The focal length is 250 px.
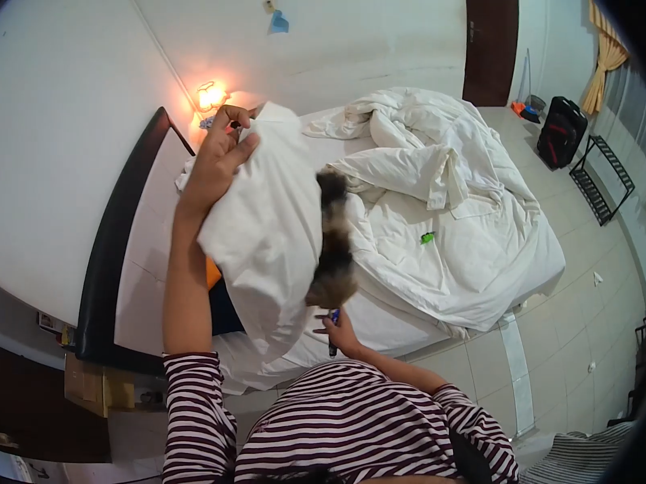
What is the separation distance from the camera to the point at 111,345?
2.604ft

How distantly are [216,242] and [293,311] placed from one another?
0.36 m

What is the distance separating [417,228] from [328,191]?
53.3cm

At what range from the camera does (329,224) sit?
569 mm

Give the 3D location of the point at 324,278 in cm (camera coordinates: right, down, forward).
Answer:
(0.5, 8.2, 55.6)

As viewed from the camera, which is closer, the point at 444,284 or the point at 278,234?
the point at 278,234

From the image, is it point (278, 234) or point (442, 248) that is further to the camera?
point (442, 248)

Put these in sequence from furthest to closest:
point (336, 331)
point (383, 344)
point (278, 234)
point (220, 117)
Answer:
point (383, 344)
point (336, 331)
point (278, 234)
point (220, 117)

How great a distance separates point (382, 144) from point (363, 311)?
80.2cm

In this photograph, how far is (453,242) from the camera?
0.88 metres

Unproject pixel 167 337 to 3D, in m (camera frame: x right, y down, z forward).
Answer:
(-0.207, 0.130, 0.267)

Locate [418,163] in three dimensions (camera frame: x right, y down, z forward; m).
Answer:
(0.372, -0.298, 0.873)

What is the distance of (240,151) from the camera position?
259mm

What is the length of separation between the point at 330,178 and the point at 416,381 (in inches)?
19.77

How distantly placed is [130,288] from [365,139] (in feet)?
4.55

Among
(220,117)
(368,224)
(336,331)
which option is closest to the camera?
(220,117)

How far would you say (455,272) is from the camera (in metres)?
0.83

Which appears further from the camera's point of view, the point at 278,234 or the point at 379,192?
the point at 379,192

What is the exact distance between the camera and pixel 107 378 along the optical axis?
76.3 cm

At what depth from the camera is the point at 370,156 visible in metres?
0.97

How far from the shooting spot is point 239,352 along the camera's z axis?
870 millimetres

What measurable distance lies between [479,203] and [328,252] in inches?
31.09

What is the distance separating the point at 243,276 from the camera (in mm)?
338
